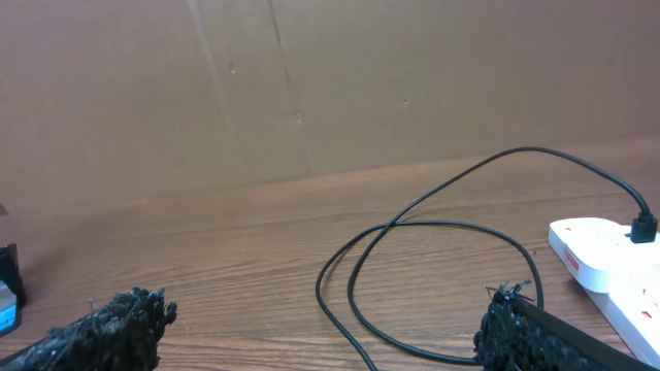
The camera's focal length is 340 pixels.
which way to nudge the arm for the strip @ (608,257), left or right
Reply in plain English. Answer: right
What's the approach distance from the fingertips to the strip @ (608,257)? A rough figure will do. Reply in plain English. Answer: The strip @ (608,257) is 14 cm ahead.
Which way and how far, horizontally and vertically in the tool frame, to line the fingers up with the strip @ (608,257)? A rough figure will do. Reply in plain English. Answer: It's 22 cm to the right and 9 cm down in the gripper's frame.
